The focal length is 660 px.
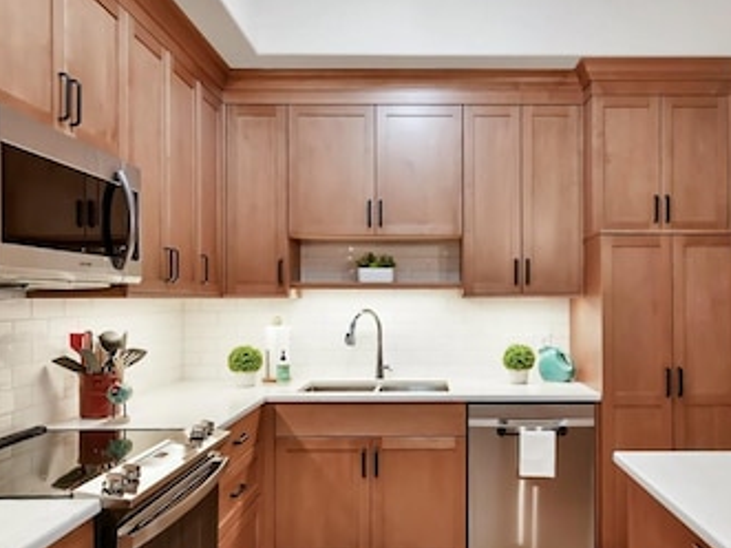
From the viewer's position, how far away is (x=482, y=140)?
3.42 m

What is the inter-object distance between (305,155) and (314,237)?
43 centimetres

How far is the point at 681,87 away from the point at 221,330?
2735mm

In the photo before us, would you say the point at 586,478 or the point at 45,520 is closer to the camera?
the point at 45,520

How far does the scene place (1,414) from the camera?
7.50 feet

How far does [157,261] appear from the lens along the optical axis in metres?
2.74

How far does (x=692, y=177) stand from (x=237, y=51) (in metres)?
2.29

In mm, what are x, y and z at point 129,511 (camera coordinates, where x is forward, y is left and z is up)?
(1627, 552, -568)

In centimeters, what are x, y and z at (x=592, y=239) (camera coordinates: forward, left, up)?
(327, -116, 17)

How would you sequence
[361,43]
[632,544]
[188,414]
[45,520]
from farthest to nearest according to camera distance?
1. [361,43]
2. [188,414]
3. [632,544]
4. [45,520]

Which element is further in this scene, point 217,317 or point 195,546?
point 217,317

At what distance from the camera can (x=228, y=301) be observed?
3.82m

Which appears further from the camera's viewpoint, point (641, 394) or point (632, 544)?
point (641, 394)

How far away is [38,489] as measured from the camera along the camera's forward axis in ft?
5.44

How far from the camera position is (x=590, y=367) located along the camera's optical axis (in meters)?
3.25

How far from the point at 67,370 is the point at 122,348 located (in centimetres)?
21

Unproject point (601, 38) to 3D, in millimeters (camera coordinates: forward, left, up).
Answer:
(3154, -1158, 1139)

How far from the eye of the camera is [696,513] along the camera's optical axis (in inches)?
50.1

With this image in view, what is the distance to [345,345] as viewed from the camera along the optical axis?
149 inches

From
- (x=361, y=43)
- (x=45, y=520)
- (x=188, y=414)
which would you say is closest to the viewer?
(x=45, y=520)

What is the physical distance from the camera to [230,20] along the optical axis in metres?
2.92

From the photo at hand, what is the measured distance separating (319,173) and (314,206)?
173 millimetres

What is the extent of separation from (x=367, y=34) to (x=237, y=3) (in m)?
0.64
